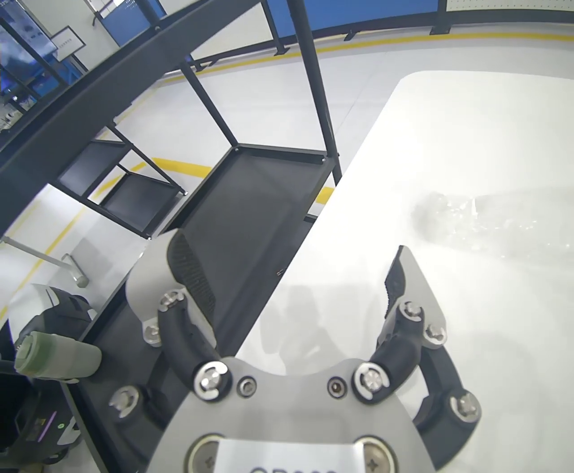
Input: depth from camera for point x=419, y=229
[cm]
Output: 17.1 centimeters
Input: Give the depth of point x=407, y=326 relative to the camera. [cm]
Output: 7.7 centimeters
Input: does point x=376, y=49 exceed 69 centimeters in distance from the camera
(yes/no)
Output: Yes
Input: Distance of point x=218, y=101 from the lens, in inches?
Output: 75.8 inches
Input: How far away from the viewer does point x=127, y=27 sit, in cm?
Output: 222.0 centimeters
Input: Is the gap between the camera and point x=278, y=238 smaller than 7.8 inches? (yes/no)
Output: No
